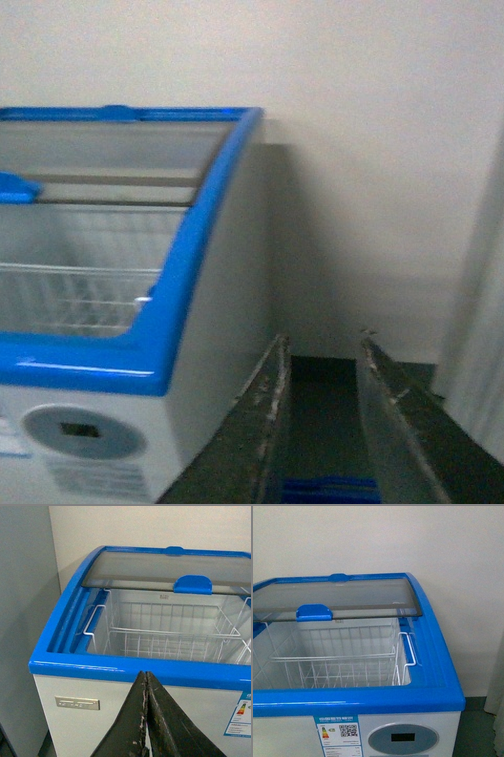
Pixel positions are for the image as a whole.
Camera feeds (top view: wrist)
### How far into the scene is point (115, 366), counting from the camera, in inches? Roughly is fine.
12in

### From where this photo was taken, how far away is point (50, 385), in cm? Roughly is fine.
33cm

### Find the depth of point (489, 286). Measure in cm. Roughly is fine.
72cm

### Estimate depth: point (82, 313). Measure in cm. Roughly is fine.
79cm

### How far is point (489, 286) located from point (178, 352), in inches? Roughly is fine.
24in

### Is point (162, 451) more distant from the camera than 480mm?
no

